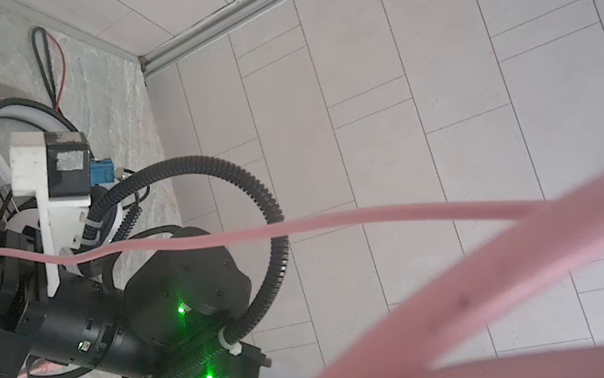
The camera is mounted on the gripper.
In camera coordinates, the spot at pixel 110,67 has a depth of 29 inches.
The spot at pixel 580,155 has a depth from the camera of 30 inches.
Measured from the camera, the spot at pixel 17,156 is 9 inches away.
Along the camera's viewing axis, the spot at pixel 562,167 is 30 inches out.
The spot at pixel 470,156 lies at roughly 31 inches from the camera.
